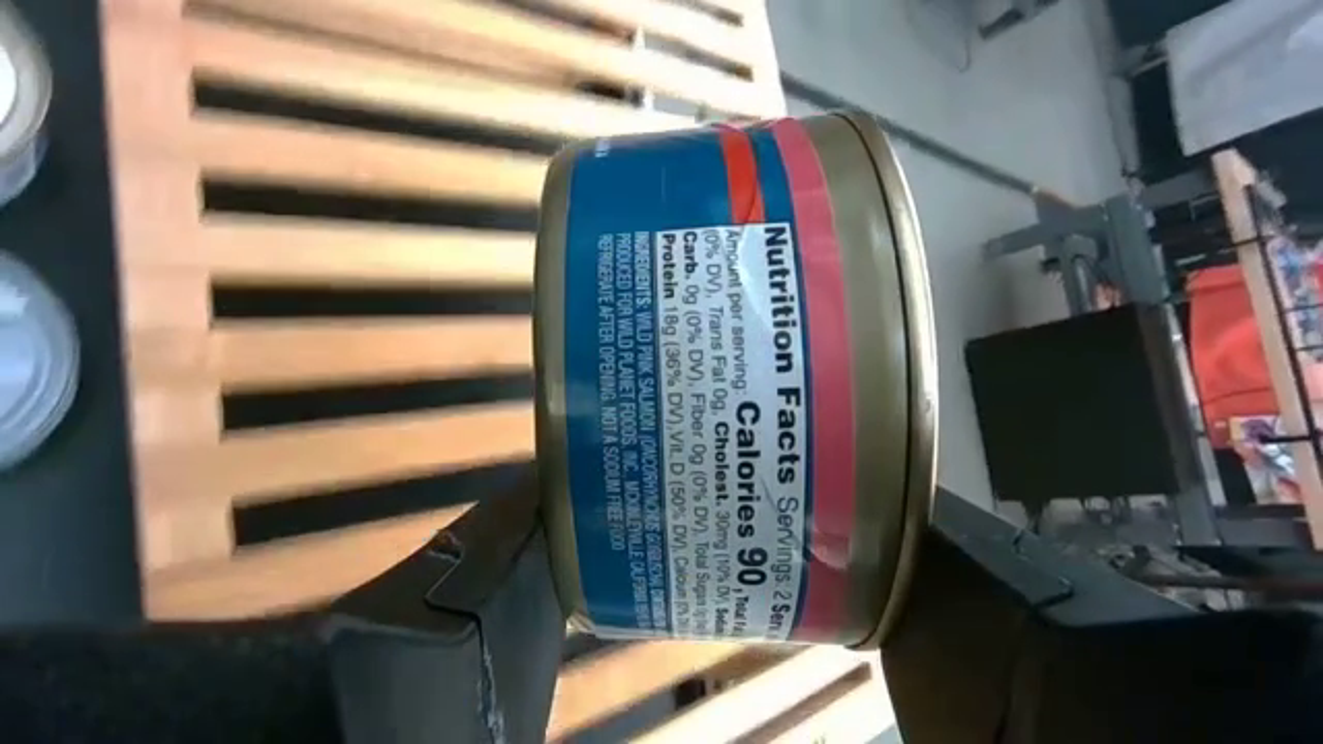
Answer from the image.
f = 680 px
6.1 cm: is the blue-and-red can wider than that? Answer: no
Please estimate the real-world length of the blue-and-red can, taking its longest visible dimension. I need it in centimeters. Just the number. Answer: 6.6
